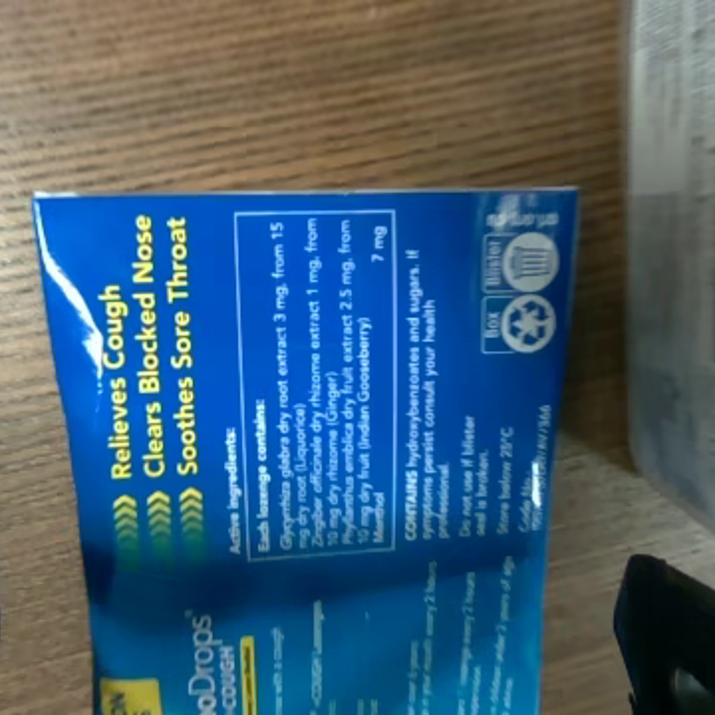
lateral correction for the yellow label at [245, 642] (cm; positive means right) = -1.0
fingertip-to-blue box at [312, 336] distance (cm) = 3.7
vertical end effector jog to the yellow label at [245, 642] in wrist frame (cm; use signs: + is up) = -1.6
